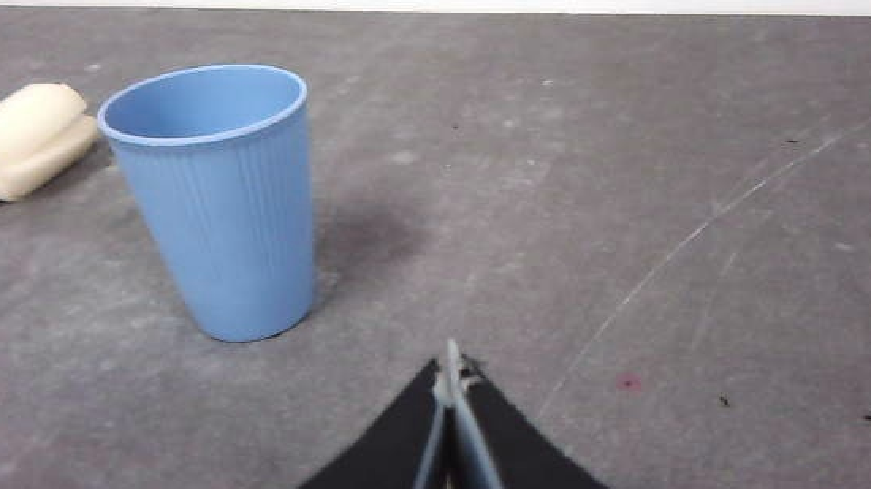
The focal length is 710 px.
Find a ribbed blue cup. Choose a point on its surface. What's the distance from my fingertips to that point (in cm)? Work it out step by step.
Where the fingertips would meet: pixel (450, 376), depth: about 13.4 cm
Ribbed blue cup: pixel (208, 141), depth: about 24.8 cm
Ahead = object depth - fingertip depth = 24.8 - 13.4 = 11.4 cm
Right of the fingertips: about -8.4 cm
Down from the fingertips: about -5.9 cm
Total distance = sqrt(ahead^2 + right^2 + down^2) = sqrt(11.4^2 + (-8.4)^2 + (-5.9)^2) = 15.3 cm
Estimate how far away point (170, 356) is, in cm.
32.3
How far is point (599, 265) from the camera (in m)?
0.37
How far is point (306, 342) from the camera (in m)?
0.33
